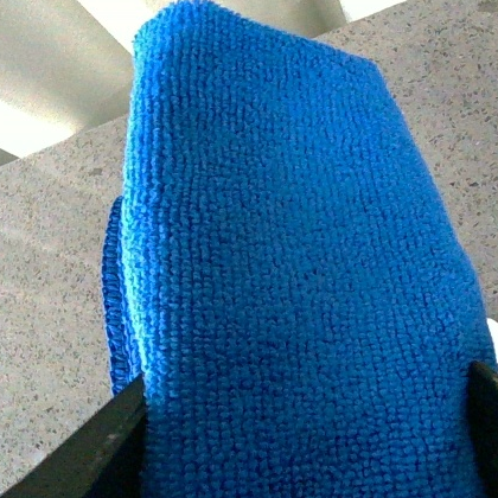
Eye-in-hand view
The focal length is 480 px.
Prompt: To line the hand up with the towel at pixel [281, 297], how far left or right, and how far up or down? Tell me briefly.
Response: Centering the claw on the towel at pixel [281, 297] means moving it 0.6cm left and 2.2cm up.

